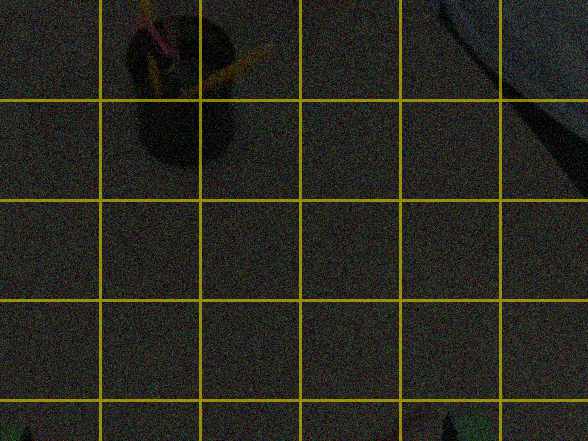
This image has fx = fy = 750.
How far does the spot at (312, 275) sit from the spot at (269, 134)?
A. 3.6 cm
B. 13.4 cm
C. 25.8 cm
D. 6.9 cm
B
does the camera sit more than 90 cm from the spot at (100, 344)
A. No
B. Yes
A
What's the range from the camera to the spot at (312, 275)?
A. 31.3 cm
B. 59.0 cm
B
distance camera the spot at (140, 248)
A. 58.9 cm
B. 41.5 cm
A
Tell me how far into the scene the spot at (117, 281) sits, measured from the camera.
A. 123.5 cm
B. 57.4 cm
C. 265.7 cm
B
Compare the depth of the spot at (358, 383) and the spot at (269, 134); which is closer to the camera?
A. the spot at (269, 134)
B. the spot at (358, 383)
B
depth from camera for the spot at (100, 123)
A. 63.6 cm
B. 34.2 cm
A
